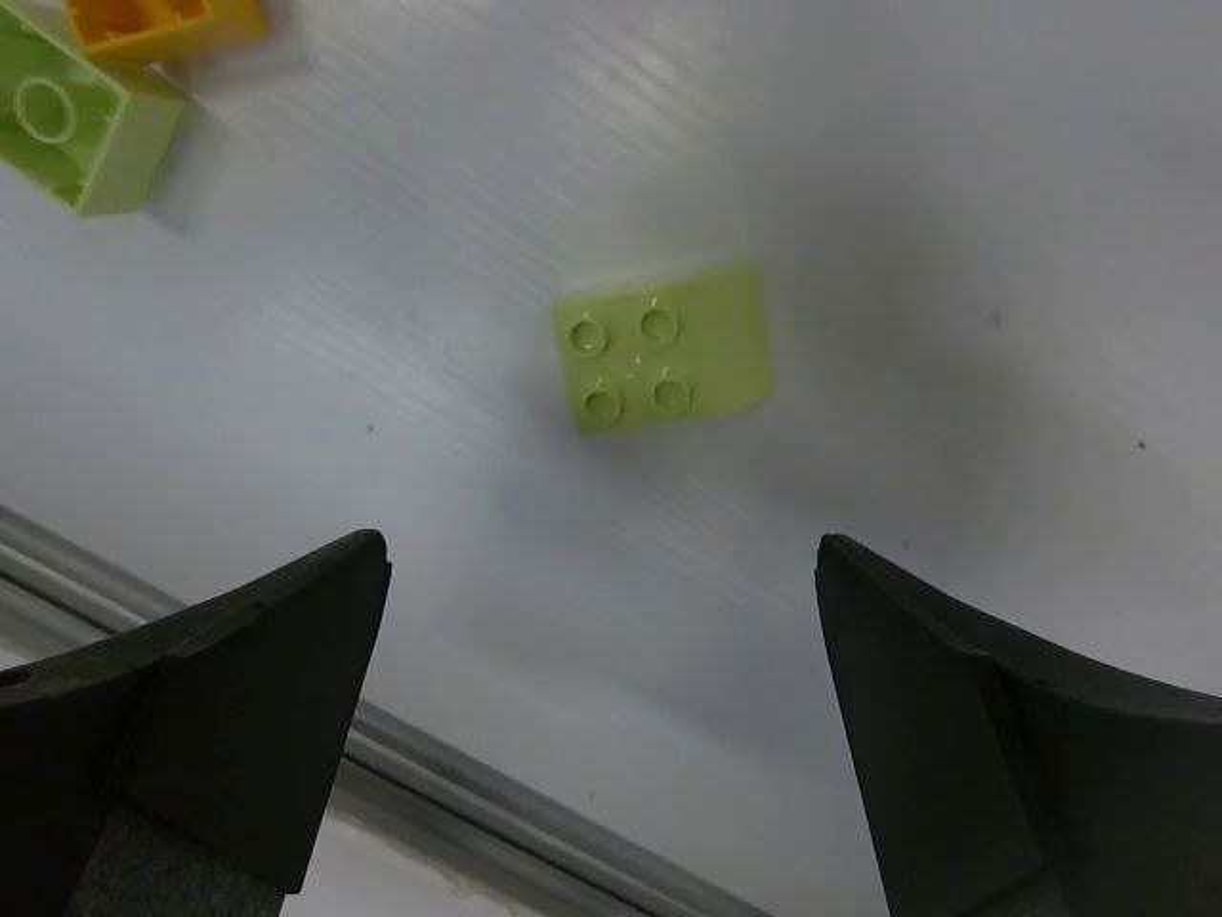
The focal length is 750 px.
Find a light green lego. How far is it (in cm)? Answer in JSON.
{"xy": [673, 352], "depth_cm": 17.5}
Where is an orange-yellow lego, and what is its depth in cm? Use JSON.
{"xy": [121, 29], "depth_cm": 15.7}
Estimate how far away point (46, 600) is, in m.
0.237
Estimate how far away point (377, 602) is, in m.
0.144
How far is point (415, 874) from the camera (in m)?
0.258
